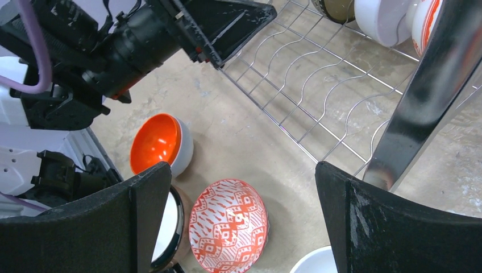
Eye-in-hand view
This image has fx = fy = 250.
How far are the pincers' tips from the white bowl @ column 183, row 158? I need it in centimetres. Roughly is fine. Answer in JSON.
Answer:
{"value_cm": 26}
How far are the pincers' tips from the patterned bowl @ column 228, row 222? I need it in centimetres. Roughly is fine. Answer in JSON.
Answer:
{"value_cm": 23}
